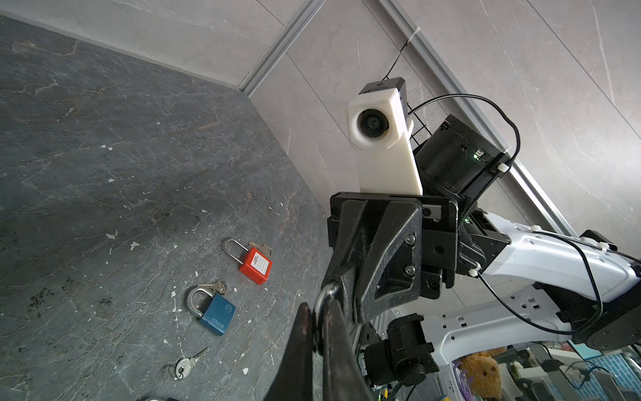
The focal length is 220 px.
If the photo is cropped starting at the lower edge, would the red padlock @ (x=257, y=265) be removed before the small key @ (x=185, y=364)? No.
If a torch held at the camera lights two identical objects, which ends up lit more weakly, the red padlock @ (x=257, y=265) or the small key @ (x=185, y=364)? The red padlock.
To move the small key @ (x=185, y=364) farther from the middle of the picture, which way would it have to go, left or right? Left.
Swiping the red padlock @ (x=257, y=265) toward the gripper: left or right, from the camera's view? Right.
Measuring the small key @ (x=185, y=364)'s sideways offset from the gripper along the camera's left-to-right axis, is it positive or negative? Negative.
